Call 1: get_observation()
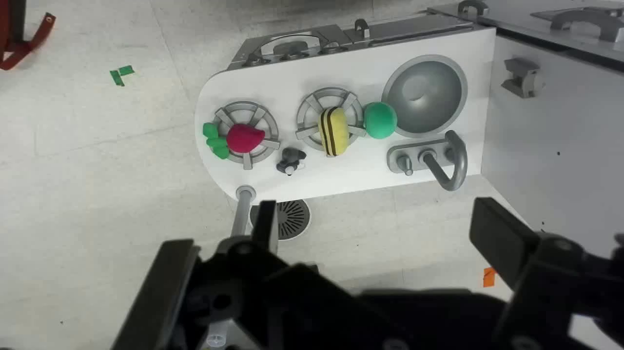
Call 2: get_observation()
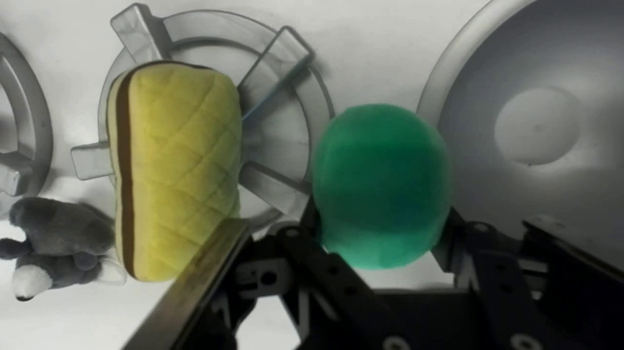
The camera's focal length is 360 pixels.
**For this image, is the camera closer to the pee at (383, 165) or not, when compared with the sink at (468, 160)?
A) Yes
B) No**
A) Yes

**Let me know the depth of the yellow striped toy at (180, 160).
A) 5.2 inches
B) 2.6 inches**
A) 5.2 inches

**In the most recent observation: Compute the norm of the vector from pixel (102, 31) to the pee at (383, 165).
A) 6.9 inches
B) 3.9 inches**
A) 6.9 inches

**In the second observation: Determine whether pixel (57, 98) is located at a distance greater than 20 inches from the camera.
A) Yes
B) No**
B) No

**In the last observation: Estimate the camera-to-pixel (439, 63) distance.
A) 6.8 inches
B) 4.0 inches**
A) 6.8 inches

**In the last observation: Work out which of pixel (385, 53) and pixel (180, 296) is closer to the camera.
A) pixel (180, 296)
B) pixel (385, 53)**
A) pixel (180, 296)

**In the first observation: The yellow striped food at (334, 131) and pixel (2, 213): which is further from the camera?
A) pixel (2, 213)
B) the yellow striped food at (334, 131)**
A) pixel (2, 213)

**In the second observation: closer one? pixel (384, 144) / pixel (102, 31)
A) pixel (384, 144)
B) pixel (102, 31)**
A) pixel (384, 144)

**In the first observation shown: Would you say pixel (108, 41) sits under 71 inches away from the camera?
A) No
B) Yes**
B) Yes

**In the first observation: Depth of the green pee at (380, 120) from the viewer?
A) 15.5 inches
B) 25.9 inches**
B) 25.9 inches

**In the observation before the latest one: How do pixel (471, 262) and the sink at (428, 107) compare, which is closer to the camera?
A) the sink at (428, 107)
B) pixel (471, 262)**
A) the sink at (428, 107)

